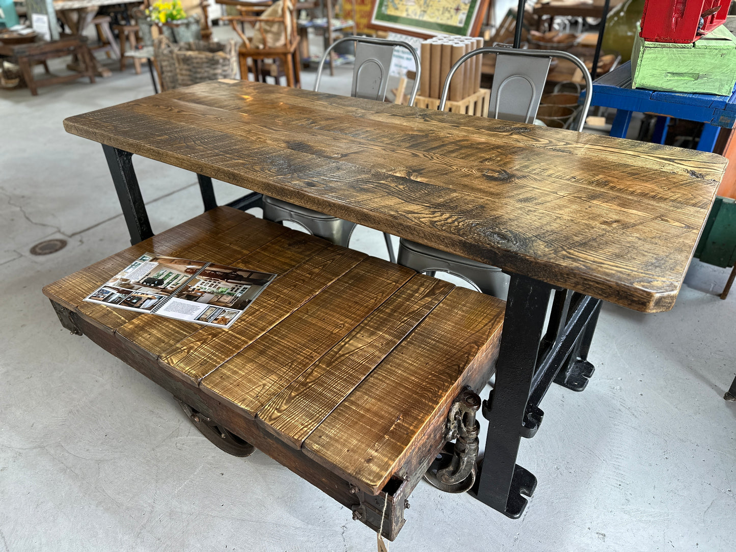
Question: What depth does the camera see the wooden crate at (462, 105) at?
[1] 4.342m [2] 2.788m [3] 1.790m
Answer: 2

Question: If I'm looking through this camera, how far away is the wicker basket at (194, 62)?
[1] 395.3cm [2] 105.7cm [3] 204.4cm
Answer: 1

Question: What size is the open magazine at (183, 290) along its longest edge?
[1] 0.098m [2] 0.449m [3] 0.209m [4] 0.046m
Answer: 2

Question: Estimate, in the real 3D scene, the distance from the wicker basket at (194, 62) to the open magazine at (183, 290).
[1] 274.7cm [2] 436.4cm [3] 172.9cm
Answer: 1

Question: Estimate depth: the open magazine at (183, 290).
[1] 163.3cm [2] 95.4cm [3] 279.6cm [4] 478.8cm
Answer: 1

